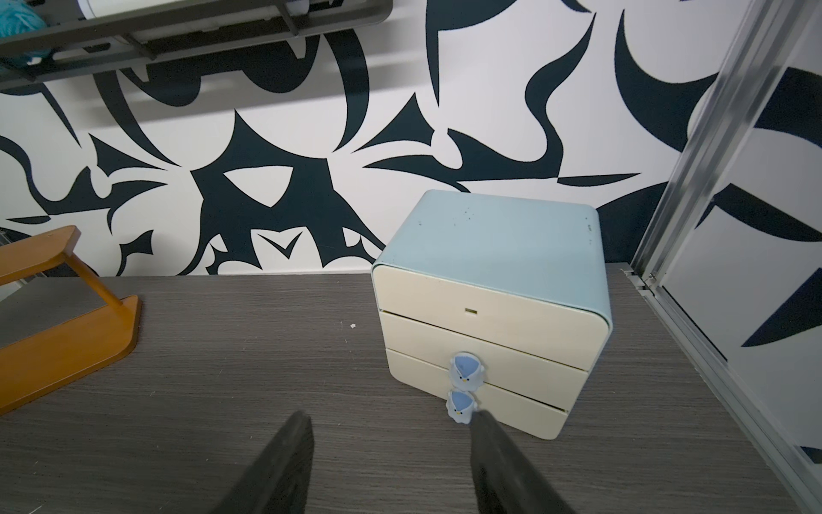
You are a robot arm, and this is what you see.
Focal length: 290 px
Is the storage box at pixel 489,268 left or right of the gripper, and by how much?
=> Right 6.8 centimetres
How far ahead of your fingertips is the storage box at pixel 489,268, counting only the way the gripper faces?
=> About 13.1 centimetres
